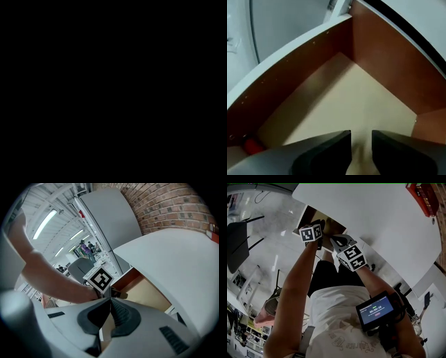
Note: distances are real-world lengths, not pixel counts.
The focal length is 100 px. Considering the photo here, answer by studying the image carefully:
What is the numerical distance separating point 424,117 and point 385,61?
17.2 cm

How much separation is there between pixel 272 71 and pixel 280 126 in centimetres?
10.8

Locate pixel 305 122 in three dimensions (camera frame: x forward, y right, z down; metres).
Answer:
(0.185, -0.055, 0.061)

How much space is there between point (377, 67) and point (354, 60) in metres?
0.062

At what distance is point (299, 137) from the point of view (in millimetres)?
174

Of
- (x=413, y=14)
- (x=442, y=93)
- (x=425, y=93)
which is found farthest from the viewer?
(x=425, y=93)

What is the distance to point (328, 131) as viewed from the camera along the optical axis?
7.34 inches

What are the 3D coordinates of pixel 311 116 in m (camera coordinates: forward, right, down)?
(0.190, -0.046, 0.051)

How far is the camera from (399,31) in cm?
12.2

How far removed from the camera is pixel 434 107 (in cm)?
16.6

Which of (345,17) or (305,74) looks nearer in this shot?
(345,17)

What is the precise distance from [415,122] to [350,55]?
0.789 feet

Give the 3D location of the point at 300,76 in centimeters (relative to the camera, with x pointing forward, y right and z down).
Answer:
(18.1, -6.1, -1.8)

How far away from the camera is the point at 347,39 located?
0.206m

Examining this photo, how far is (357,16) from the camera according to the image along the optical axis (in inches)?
5.98

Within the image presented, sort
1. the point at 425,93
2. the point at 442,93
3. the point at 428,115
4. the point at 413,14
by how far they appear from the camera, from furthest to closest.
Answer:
the point at 428,115 → the point at 425,93 → the point at 442,93 → the point at 413,14

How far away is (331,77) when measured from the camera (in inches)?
8.76

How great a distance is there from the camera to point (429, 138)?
0.483ft

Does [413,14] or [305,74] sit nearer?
[413,14]

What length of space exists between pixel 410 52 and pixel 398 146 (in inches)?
5.61

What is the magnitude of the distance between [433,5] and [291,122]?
0.871 feet

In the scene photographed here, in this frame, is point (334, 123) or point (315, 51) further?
point (334, 123)

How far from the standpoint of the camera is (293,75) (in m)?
0.158
